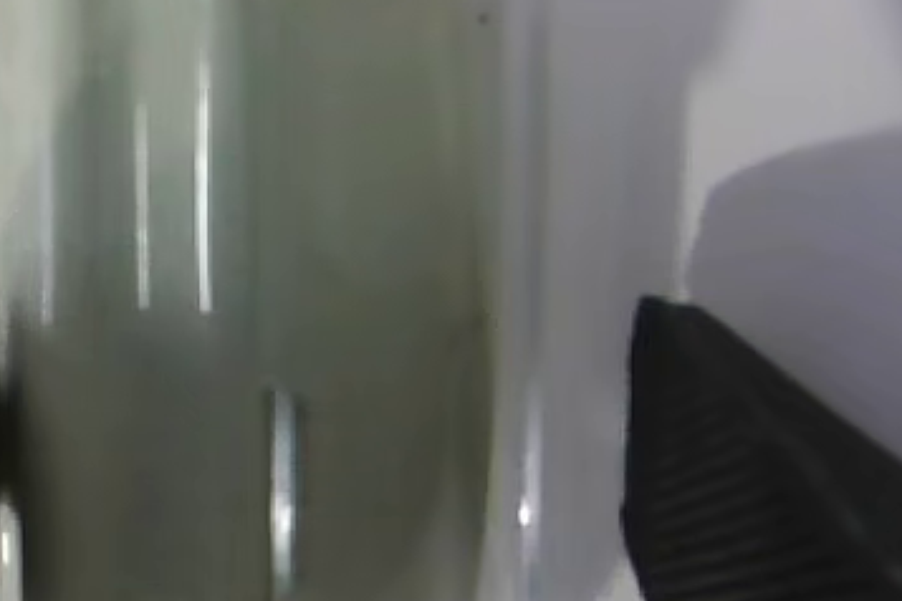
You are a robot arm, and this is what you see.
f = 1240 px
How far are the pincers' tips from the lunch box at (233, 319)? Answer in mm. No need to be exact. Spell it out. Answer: twenty-five millimetres
